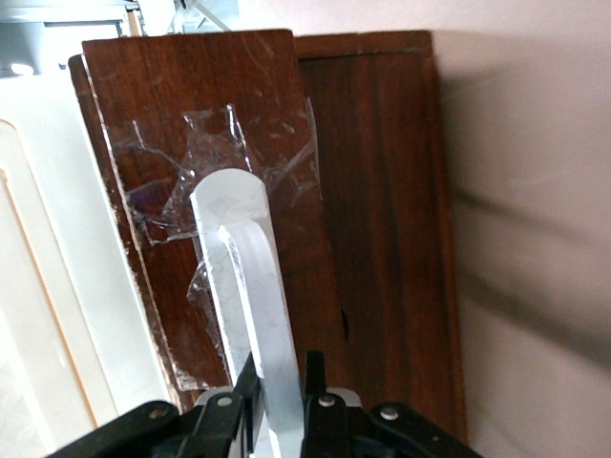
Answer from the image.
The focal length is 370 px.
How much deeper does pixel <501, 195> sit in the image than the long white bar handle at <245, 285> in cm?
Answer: 11.6
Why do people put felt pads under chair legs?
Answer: Felt pads help keep chair legs from scratching the floor.
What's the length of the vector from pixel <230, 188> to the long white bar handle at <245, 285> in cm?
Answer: 3.7
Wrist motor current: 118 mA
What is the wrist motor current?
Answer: The wrist motor current is 118 mA.
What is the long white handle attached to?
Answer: The long white handle is on a dark brown wooden panel.
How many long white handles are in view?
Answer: One handle
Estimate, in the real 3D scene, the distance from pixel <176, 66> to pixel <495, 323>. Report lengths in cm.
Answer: 26.8
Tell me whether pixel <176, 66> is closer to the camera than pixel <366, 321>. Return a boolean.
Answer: true
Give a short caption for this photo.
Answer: Robot gripper at a white handle on dark wood
